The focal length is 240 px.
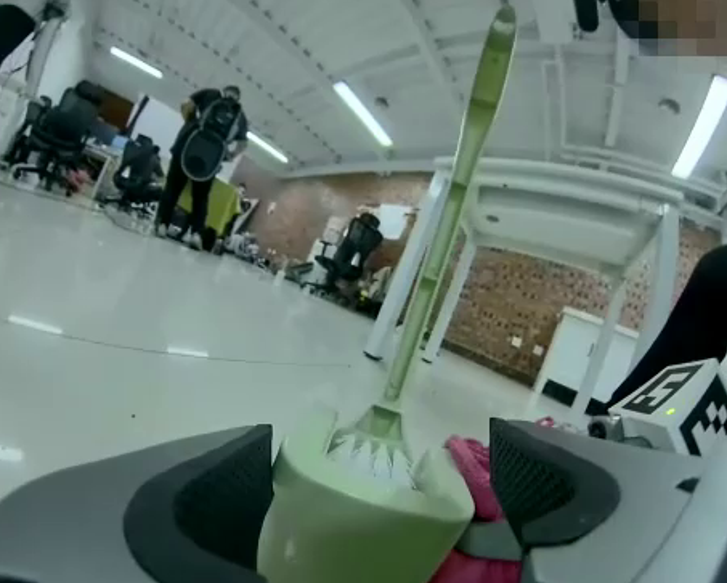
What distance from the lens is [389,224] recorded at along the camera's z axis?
10.287 feet

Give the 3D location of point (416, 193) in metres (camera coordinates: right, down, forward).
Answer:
(0.782, -1.489, 3.502)

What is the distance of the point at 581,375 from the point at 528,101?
9.256 feet

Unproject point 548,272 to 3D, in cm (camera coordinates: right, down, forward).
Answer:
(202.3, -23.9, 226.6)

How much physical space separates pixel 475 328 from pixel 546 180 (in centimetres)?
228.4

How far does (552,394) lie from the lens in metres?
1.647

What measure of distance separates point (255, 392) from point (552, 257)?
124.9cm

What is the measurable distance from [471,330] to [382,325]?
2.200 m

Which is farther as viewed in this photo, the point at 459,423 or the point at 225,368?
the point at 459,423

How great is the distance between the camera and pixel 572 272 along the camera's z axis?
82.99 inches

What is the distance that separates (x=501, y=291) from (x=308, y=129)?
4.402 metres

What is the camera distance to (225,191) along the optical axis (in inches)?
85.80

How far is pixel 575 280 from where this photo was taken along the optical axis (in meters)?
2.071

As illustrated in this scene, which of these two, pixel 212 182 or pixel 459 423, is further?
pixel 212 182

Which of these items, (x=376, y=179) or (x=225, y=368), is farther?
(x=376, y=179)

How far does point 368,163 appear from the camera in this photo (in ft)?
14.002

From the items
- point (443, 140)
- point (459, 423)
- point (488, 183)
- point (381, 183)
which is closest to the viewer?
point (459, 423)

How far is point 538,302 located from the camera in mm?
2268

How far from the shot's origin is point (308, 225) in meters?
4.672

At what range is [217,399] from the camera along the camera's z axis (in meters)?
0.278

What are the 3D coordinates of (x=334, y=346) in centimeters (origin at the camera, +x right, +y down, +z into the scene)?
(-9.8, 18.3, 80.1)

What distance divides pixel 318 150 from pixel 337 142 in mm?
637

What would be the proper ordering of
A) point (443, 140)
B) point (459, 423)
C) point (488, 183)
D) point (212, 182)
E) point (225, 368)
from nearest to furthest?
point (225, 368) → point (459, 423) → point (488, 183) → point (212, 182) → point (443, 140)
